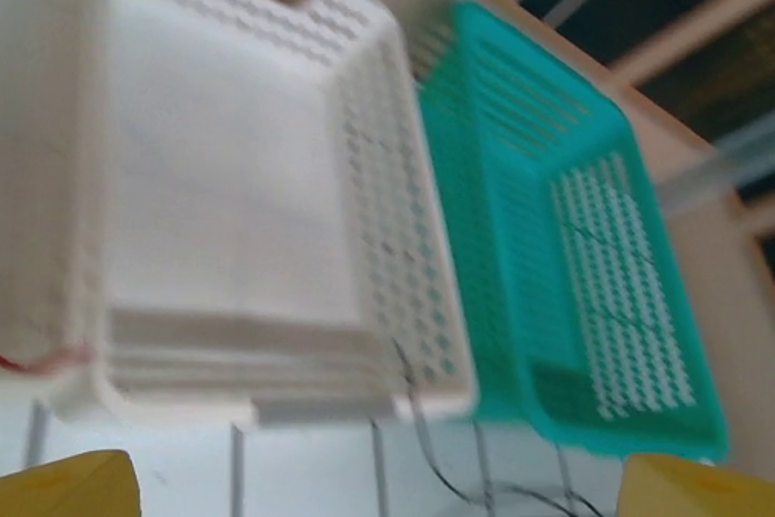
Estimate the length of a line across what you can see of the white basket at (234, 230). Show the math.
Real size ≈ 23.4 cm
Opposite edges: (26, 163), (425, 145)
Size in pixels = √((425 - 26)² + (163 - 145)²) = 399 px
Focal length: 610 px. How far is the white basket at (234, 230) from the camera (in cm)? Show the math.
Distance from the camera = focal length × real size / size in pixels = 610 × 23.4 / 399 = 35.8 cm
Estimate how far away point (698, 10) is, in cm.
55.9
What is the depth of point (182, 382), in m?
0.318
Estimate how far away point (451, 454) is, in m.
0.428
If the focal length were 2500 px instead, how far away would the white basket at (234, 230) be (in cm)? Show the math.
Distance from the camera = focal length × real size / size in pixels = 2500 × 23.4 / 399 = 146.6 cm
